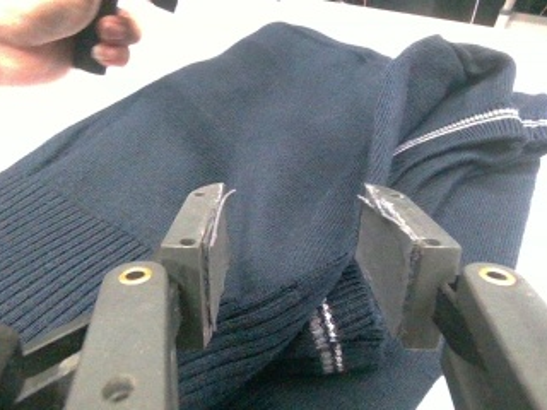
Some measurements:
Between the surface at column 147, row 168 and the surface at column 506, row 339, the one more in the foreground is the surface at column 506, row 339.
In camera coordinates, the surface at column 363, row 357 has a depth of 138 millimetres.
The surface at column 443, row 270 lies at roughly 74 millimetres from the camera.
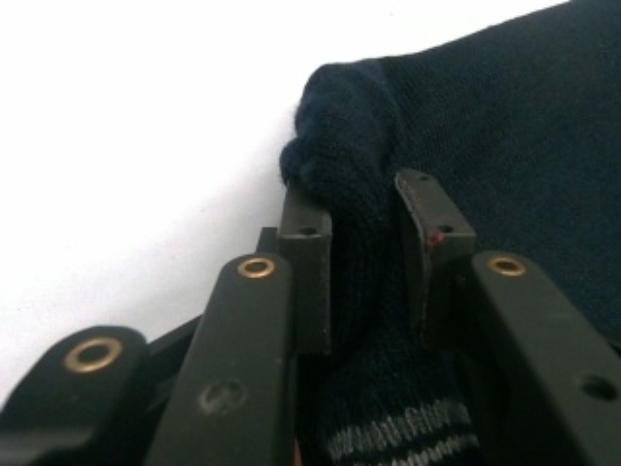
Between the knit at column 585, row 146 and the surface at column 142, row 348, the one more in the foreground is the surface at column 142, row 348.
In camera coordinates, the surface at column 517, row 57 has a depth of 138 millimetres.
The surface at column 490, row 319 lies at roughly 63 millimetres from the camera.
